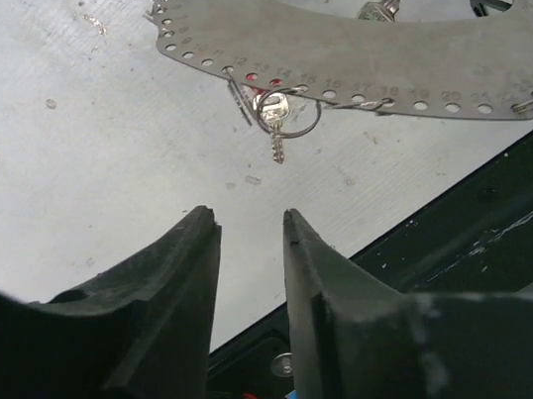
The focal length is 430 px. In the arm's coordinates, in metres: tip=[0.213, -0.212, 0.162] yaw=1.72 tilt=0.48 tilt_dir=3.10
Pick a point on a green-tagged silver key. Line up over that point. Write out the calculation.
Green-tagged silver key: pixel (376, 10)
Where the gripper would land: (235, 101)
Gap right in the image ≈ 0.091 m
Gap up in the image ≈ 0.058 m
Image right, in the arm's axes = (cos(yaw), sin(yaw)) = (cos(1.72), sin(1.72)) = (-0.149, 0.989)
Image up, in the arm's axes = (-sin(yaw), cos(yaw)) = (-0.989, -0.149)
Move = gap right × image right + gap up × image up = 0.091 × (-0.149, 0.989) + 0.058 × (-0.989, -0.149) = (-0.071, 0.081) m
Goal = tip + move = (0.213, -0.212) + (-0.071, 0.081) = (0.142, -0.131) m
Length of the move = √((-0.071)² + 0.081²) = 0.108 m
Lined up before the move (within 0.02 m)? 0.108 ≥ 0.02, so no
